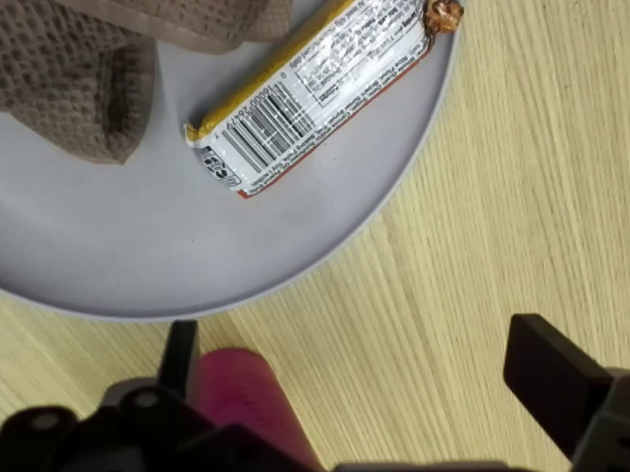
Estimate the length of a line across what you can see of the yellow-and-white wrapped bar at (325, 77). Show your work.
Actual size ~ 4.0 cm
Endpoints: (292, 37), (356, 113)
Size in the image = sqrt((356 - 292)**2 + (113 - 37)**2) = 99 px
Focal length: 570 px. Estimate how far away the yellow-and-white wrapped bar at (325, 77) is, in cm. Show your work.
Depth = focal length * actual size / size in the image = 570 * 4.0 / 99 = 23.0 cm
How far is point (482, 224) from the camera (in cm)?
31.5
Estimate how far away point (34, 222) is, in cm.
26.6
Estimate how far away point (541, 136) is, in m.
0.295
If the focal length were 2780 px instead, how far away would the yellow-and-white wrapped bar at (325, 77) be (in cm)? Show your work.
Depth = focal length * actual size / size in the image = 2780 * 4.0 / 99 = 112.3 cm
